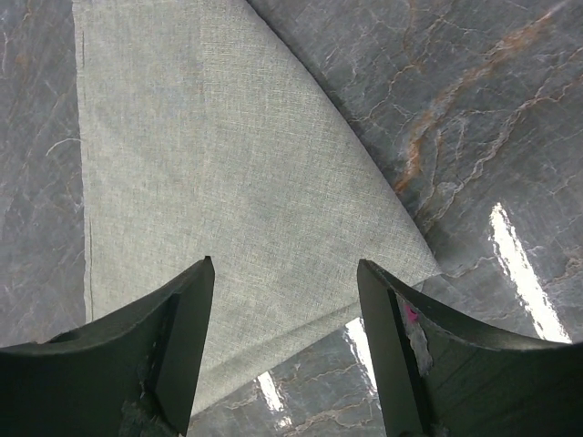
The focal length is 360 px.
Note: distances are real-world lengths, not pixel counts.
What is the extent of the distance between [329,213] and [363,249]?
31mm

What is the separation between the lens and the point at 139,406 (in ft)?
0.251

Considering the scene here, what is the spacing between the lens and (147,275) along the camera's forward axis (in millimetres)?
319

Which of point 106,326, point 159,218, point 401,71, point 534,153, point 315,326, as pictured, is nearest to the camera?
point 106,326

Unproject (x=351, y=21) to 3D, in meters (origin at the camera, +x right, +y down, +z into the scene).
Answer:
(0.037, -0.120, 0.214)

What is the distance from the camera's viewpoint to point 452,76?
195 millimetres

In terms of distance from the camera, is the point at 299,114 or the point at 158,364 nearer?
the point at 158,364

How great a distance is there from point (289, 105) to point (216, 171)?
0.081 m

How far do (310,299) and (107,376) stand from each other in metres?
0.192

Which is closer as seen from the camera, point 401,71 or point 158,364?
point 158,364

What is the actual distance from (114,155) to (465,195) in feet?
0.932

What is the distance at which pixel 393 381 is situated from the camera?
101 millimetres

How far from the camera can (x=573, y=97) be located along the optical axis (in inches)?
6.83

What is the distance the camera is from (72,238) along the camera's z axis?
35.9 centimetres

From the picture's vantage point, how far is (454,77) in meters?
0.195

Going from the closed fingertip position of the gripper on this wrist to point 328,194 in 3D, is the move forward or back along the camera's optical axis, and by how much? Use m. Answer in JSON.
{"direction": "forward", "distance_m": 0.074}

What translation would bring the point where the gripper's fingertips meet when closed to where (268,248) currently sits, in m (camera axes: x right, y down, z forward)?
(-0.014, 0.001, 0.111)

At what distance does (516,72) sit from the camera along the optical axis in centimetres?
18.2

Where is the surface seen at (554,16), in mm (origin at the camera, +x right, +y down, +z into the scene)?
(129, -99, 173)

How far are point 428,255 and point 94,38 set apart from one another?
0.326 metres

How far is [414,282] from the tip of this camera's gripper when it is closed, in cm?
9.3

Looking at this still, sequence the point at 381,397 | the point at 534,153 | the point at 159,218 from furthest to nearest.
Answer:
the point at 159,218 → the point at 534,153 → the point at 381,397

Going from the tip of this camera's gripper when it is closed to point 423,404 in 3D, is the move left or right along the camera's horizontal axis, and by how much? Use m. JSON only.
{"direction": "right", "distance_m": 0.032}

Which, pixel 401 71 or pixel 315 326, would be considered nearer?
pixel 401 71

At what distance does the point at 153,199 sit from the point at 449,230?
0.759 feet

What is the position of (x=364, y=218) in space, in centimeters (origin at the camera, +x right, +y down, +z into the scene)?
(4.5, -0.1, 21.3)

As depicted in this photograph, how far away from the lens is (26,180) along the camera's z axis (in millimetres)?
380
